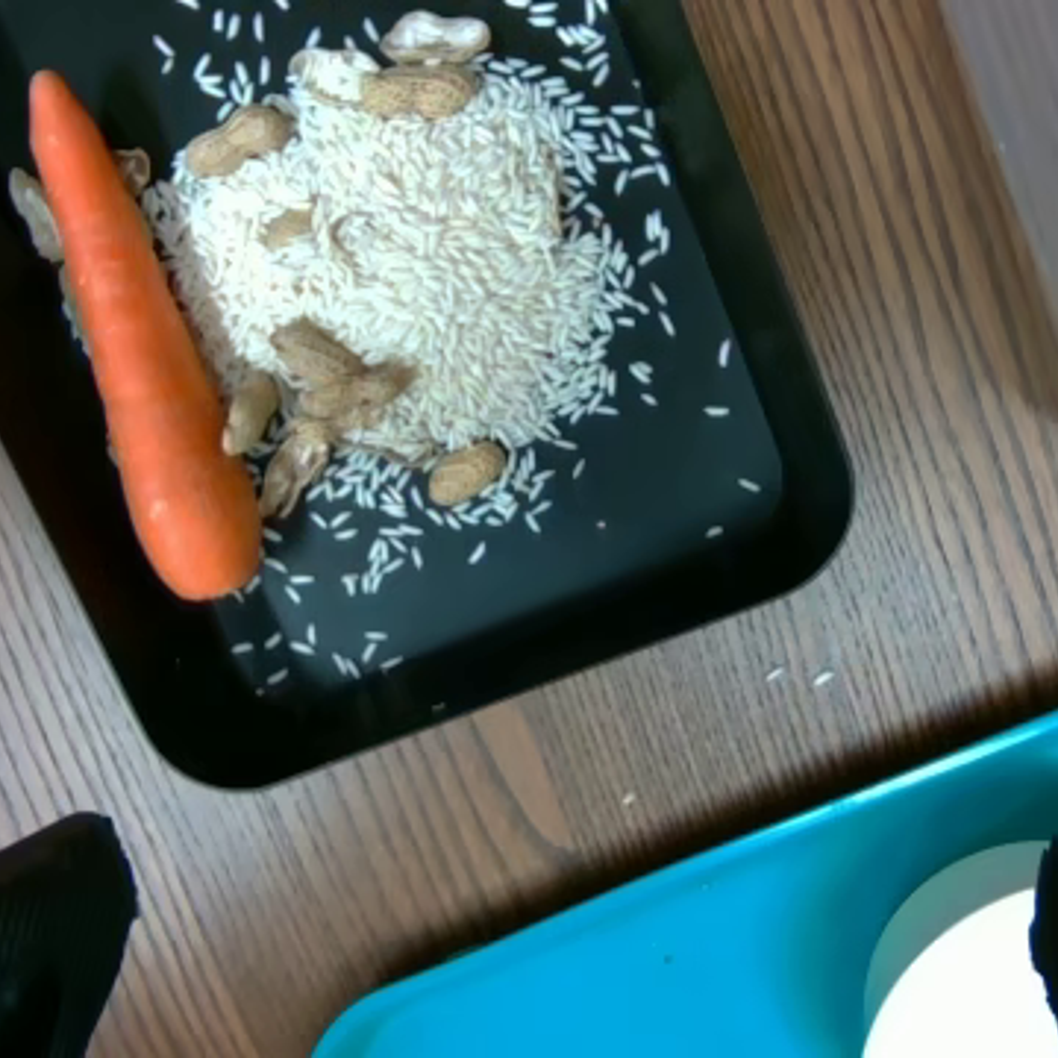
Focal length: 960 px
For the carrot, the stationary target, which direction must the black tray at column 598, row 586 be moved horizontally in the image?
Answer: left
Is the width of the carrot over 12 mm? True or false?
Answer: true
